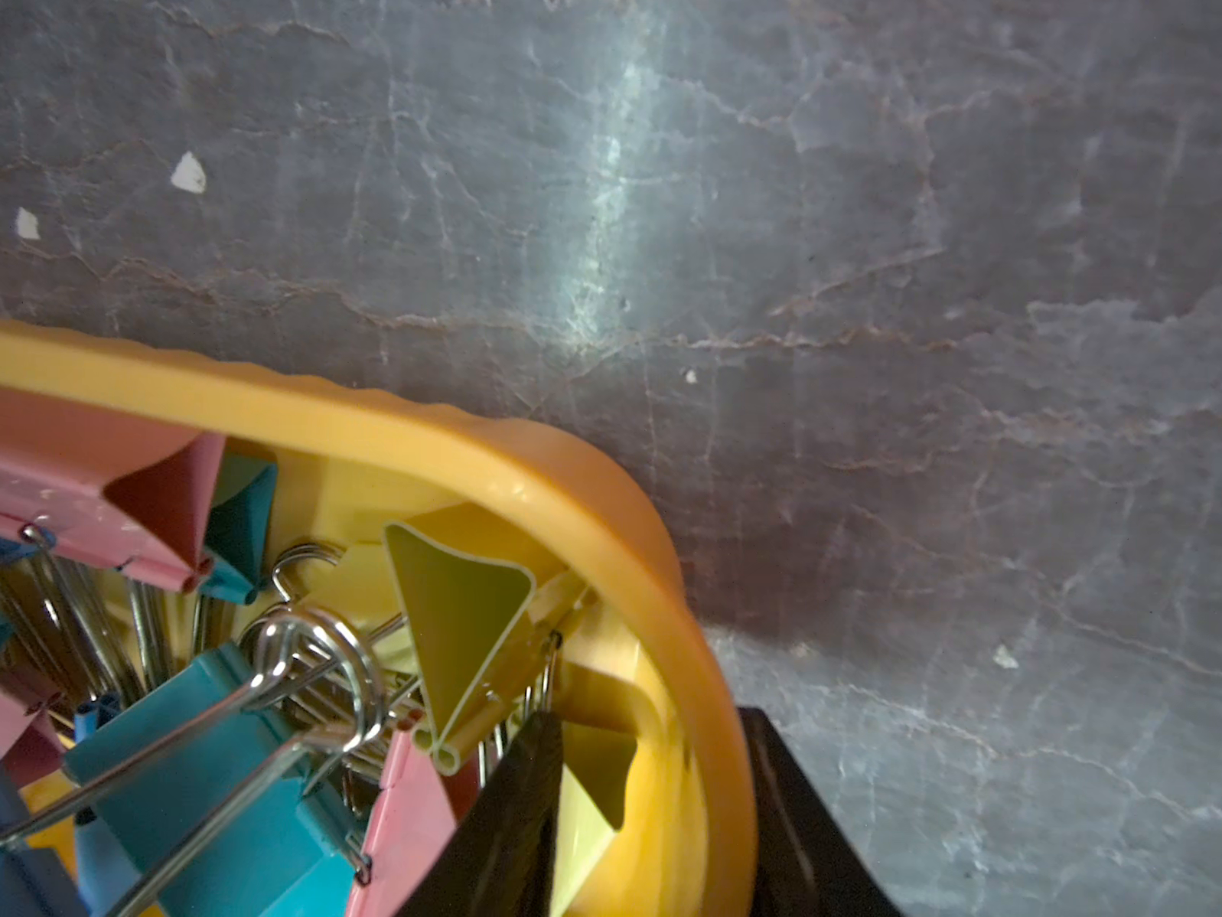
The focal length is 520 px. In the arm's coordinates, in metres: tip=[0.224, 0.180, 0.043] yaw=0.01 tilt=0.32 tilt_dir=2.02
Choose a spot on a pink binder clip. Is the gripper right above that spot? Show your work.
Pink binder clip: pixel (99, 474)
Going straight down, the gripper lands at: (661, 640)
Offset right in the picture ~ -0.093 m
Offset up in the picture ~ 0.047 m
Picture right, in the arm's axes = (cos(yaw), sin(yaw)) = (cos(0.01), sin(0.01)) = (1.000, 0.010)
Picture up, in the arm's axes = (-sin(yaw), cos(yaw)) = (-0.010, 1.000)
Move = offset right * picture right + offset up * picture up = -0.093 * (1.000, 0.010) + 0.047 * (-0.010, 1.000) = (-0.093, 0.046) m
New position = tip + move = (0.224, 0.180) + (-0.093, 0.046) = (0.131, 0.226) m
Distance to move = sqrt((-0.093)**2 + 0.046**2) = 0.104 m
Lined up (within 0.02 m)? 0.104 >= 0.02, so no
